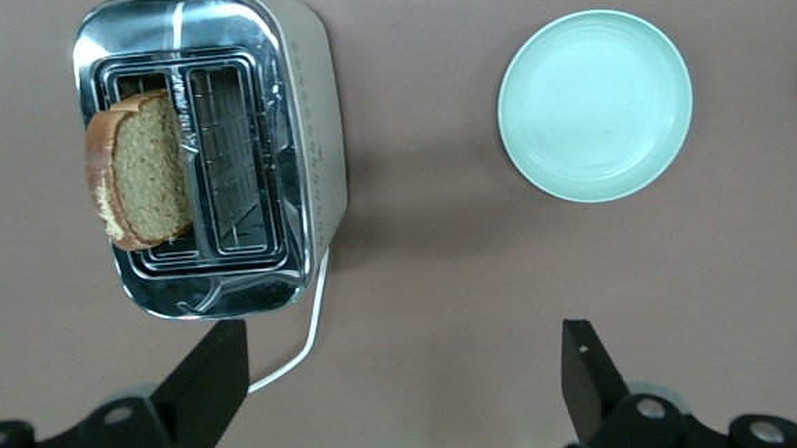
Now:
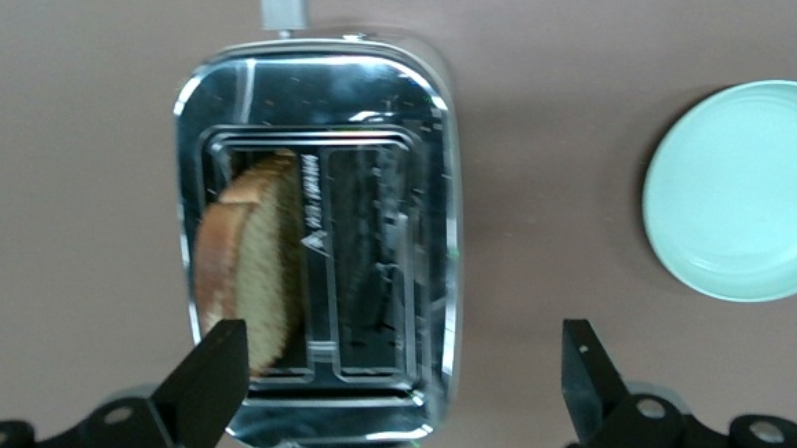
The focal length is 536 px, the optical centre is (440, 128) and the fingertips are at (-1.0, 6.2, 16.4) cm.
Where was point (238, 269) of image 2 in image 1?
[118, 154]
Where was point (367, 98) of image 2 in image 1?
[214, 27]
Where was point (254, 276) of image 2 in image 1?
[138, 166]
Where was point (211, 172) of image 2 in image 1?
[104, 95]
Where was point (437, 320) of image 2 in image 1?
[292, 202]
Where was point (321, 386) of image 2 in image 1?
[207, 262]
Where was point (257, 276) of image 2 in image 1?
[141, 167]
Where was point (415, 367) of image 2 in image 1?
[279, 241]
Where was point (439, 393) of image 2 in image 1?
[298, 261]
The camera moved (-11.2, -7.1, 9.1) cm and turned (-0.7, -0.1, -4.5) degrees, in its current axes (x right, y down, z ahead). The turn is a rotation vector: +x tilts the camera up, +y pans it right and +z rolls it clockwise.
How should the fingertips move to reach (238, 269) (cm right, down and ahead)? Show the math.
Same point in image 1: (118, 154)
Lens distortion: small
Corrected for the turn = (118, 154) rotated by (0.7, 0.1, 4.5) degrees = (119, 122)
Disparity in y = 122 - 269 = -147 px
Pixels from centre = 122 - 128 = -6 px
Depth = (focal length * move down - pixels from centre * move ahead) / disparity = (536 * (-7.1) - (-6) * 9.1) / (-147) = (-3805.6 - (-54.6)) / (-147) = -3751 / (-147) = 25.5 cm
Right of the camera = (x - centre x) * depth / focal length = (238 - 440) * 25.5 / 536 = -9.6 cm
Down from the camera = (y - centre y) * depth / focal length = (269 - 128) * 25.5 / 536 = 6.7 cm
From the fingertips = (right, down, depth) - fingertips = (-9.6, 6.7, 25.5) - (-1.0, 6.2, 16.4) = (-8.6, 0.5, 9.1) cm
Is that point where the fingertips would close? no
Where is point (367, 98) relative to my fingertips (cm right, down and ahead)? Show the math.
Same point in image 1: (214, 27)
Lens distortion: small
Corrected for the turn = (214, 27) rotated by (0.7, 0.1, 4.5) degrees = (223, 3)
Disparity in x = 223 - 367 = -144 px
Pixels from centre = 223 - 440 = -217 px
Depth = (focal length * move right - pixels from centre * move ahead) / disparity = (536 * (-11.2) - (-217) * 9.1) / (-144) = (-6003.2 - (-1974.7)) / (-144) = -4028.5 / (-144) = 28.0 cm
Right of the camera = (x - centre x) * depth / focal length = (367 - 440) * 28.0 / 536 = -3.8 cm
Down from the camera = (y - centre y) * depth / focal length = (98 - 128) * 28.0 / 536 = -1.6 cm
From the fingertips = (right, down, depth) - fingertips = (-3.8, -1.6, 28.0) - (-1.0, 6.2, 16.4) = (-2.8, -7.8, 11.6) cm
Is that point where the fingertips would close? no
